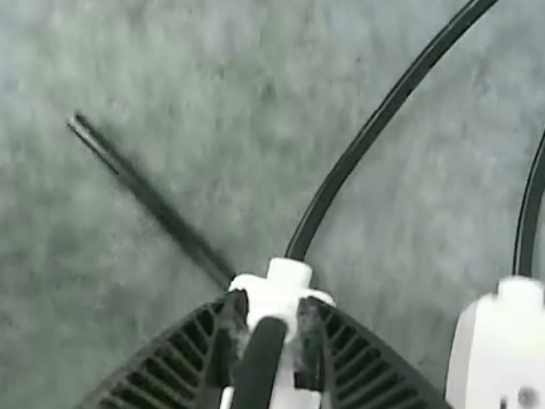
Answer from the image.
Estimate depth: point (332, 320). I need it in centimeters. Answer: Around 12.0 centimeters.
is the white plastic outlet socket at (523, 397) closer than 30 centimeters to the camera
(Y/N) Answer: Y.
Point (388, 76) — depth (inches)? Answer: Around 7.4 inches.
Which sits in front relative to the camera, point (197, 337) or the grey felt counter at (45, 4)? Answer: Point (197, 337).
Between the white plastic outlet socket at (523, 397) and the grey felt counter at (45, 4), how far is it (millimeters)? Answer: Around 181 millimeters.
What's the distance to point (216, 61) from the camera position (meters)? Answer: Around 0.190 meters.
